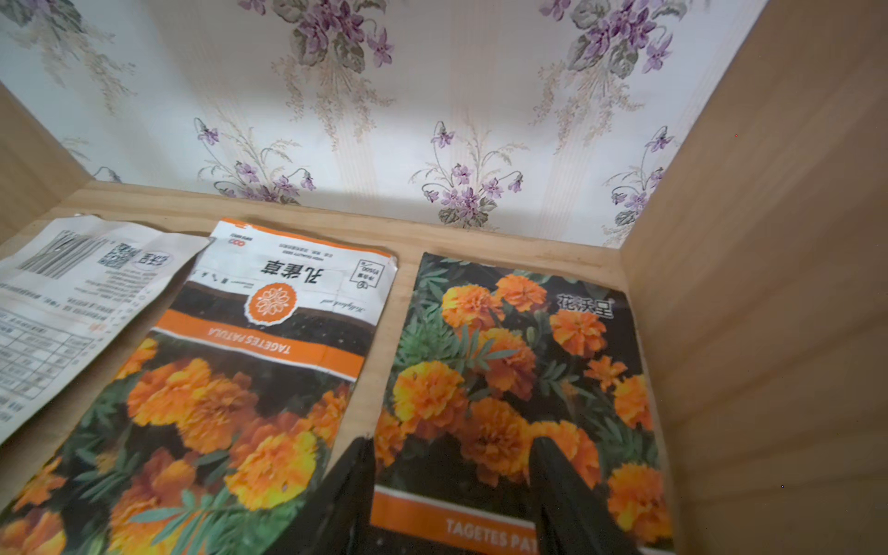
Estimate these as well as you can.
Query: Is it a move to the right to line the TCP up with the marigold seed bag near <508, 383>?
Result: Yes
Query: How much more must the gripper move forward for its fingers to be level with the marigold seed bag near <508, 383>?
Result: The marigold seed bag near <508, 383>: 41 millimetres.
